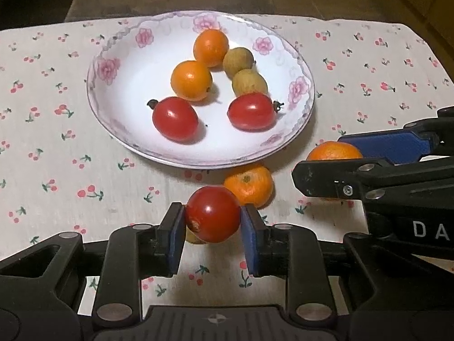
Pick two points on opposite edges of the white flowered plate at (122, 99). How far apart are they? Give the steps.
Actual size ≈ 18.1 cm
Edges: (86, 90), (315, 90)
Size in the image = 315 - 86 = 229 px
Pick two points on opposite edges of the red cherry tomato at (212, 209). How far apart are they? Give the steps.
Actual size ≈ 2.6 cm
Edges: (212, 186), (212, 243)
Size in the image = 243 - 186 = 57 px
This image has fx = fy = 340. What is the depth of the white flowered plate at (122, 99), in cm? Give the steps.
Depth = focal length · actual size / size in the image = 340 · 18.1 / 229 = 26.9 cm
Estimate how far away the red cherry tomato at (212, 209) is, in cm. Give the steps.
Depth = focal length · actual size / size in the image = 340 · 2.6 / 57 = 15.5 cm
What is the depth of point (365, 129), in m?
0.289
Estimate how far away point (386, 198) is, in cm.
9.8
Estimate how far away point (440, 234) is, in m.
0.081
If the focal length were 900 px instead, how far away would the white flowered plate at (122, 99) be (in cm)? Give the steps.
Depth = focal length · actual size / size in the image = 900 · 18.1 / 229 = 71.1 cm
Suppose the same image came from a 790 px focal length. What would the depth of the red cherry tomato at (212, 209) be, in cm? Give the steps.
Depth = focal length · actual size / size in the image = 790 · 2.6 / 57 = 36.0 cm
